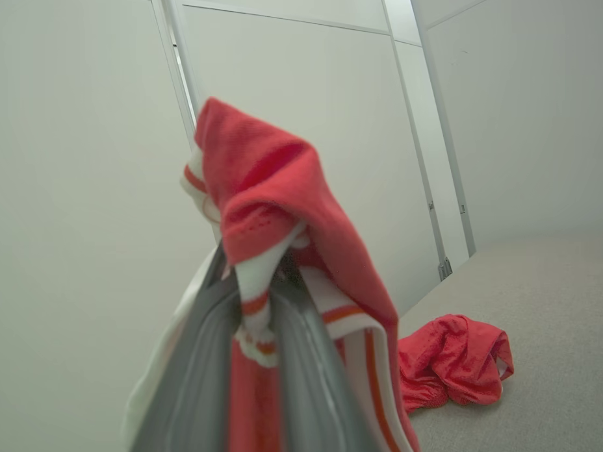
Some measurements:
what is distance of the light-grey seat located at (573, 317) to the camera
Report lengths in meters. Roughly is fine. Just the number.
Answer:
0.62
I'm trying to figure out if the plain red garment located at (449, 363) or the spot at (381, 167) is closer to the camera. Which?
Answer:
plain red garment located at (449, 363)
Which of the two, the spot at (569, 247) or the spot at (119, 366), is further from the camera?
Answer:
spot at (569, 247)
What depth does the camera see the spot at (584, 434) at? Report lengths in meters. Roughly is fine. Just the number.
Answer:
0.39
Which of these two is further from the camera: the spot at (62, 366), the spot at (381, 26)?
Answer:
spot at (381, 26)
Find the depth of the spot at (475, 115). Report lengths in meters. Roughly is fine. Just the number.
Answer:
1.20
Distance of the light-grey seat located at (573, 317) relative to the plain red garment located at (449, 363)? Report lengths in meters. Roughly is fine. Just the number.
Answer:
0.32
